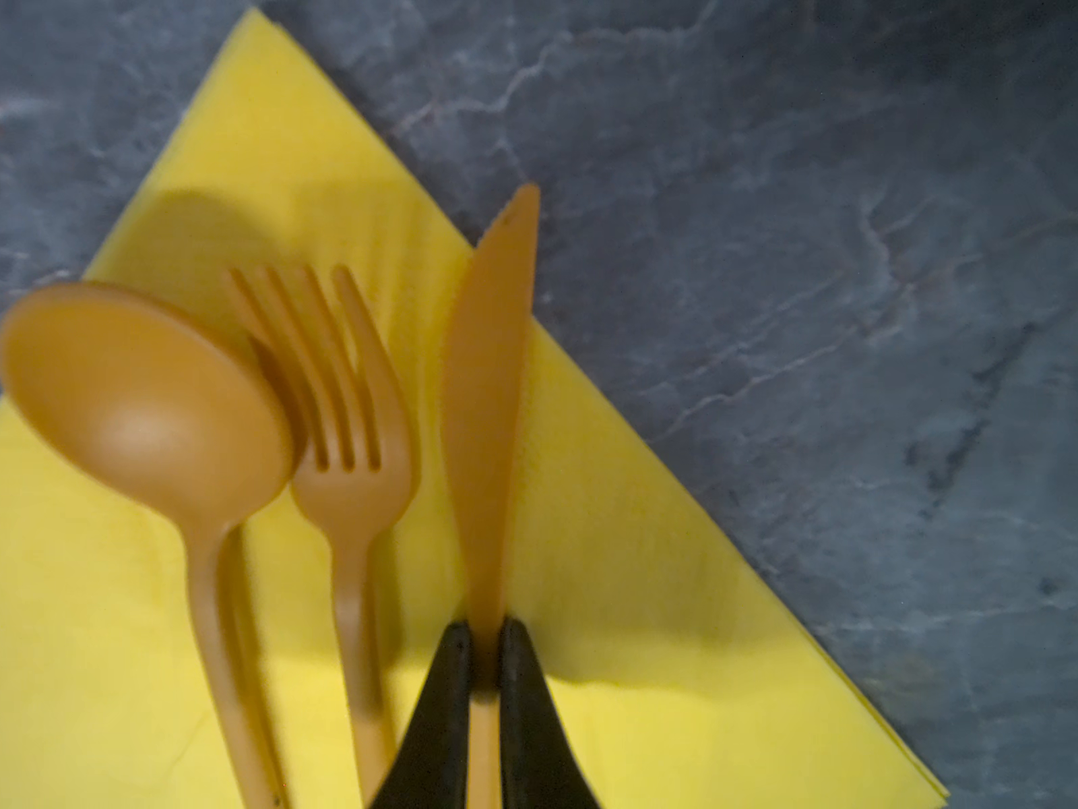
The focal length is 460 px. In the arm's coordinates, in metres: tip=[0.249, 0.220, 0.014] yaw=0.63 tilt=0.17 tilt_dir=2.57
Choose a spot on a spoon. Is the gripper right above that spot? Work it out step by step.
Spoon: at (140, 397)
Spot straight below the gripper: (476, 644)
Offset right in the picture ≈ -0.051 m
Offset up in the picture ≈ 0.054 m
Picture right, in the arm's axes = (cos(yaw), sin(yaw)) = (cos(0.63), sin(0.63)) = (0.808, 0.589)
Picture up, in the arm's axes = (-sin(yaw), cos(yaw)) = (-0.589, 0.808)
Move = offset right × picture right + offset up × picture up = -0.051 × (0.808, 0.589) + 0.054 × (-0.589, 0.808) = (-0.073, 0.014) m
New position = tip + move = (0.249, 0.220) + (-0.073, 0.014) = (0.176, 0.234) m
Length of the move = √((-0.073)² + 0.014²) = 0.074 m
Lined up (within 0.02 m)? 0.074 ≥ 0.02, so no
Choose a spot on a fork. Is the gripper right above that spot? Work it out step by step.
Fork: at (356, 473)
Spot straight below the gripper: (476, 644)
Offset right in the picture ≈ -0.020 m
Offset up in the picture ≈ 0.041 m
Picture right, in the arm's axes = (cos(yaw), sin(yaw)) = (cos(0.63), sin(0.63)) = (0.808, 0.589)
Picture up, in the arm's axes = (-sin(yaw), cos(yaw)) = (-0.589, 0.808)
Move = offset right × picture right + offset up × picture up = -0.020 × (0.808, 0.589) + 0.041 × (-0.589, 0.808) = (-0.040, 0.021) m
New position = tip + move = (0.249, 0.220) + (-0.040, 0.021) = (0.209, 0.241) m
Length of the move = √((-0.040)² + 0.021²) = 0.045 m
Lined up (within 0.02 m)? 0.045 ≥ 0.02, so no
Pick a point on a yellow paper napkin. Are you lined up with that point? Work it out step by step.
Yellow paper napkin: at (19, 686)
Spot straight below the gripper: (476, 644)
Offset right in the picture ≈ -0.104 m
Offset up in the picture ≈ -0.016 m
Picture right, in the arm's axes = (cos(yaw), sin(yaw)) = (cos(0.63), sin(0.63)) = (0.808, 0.589)
Picture up, in the arm's axes = (-sin(yaw), cos(yaw)) = (-0.589, 0.808)
Move = offset right × picture right + offset up × picture up = -0.104 × (0.808, 0.589) + (-0.016) × (-0.589, 0.808) = (-0.075, -0.074) m
New position = tip + move = (0.249, 0.220) + (-0.075, -0.074) = (0.174, 0.146) m
Length of the move = √((-0.075)² + (-0.074)²) = 0.105 m
Lined up (within 0.02 m)? 0.105 ≥ 0.02, so no
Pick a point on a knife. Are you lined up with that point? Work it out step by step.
Knife: at (486, 341)
Spot straight below the gripper: (476, 644)
Offset right in the picture ≈ 0.002 m
Offset up in the picture ≈ 0.062 m
Picture right, in the arm's axes = (cos(yaw), sin(yaw)) = (cos(0.63), sin(0.63)) = (0.808, 0.589)
Picture up, in the arm's axes = (-sin(yaw), cos(yaw)) = (-0.589, 0.808)
Move = offset right × picture right + offset up × picture up = 0.002 × (0.808, 0.589) + 0.062 × (-0.589, 0.808) = (-0.035, 0.051) m
New position = tip + move = (0.249, 0.220) + (-0.035, 0.051) = (0.214, 0.271) m
Length of the move = √((-0.035)² + 0.051²) = 0.062 m
Lined up (within 0.02 m)? 0.062 ≥ 0.02, so no
